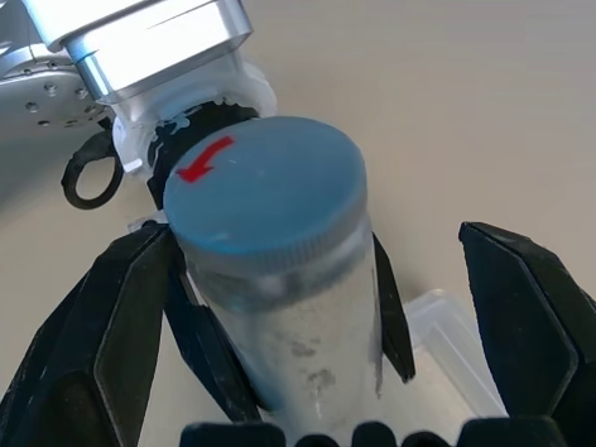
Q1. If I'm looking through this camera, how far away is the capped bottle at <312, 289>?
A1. Roughly 12.2 cm

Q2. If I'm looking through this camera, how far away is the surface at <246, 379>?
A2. Roughly 15.7 cm

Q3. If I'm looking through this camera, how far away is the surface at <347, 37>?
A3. Roughly 45.0 cm

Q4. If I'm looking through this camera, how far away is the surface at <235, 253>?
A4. Roughly 11.1 cm

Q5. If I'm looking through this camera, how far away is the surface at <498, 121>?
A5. Roughly 37.3 cm

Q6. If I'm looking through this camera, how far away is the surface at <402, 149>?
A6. Roughly 36.3 cm

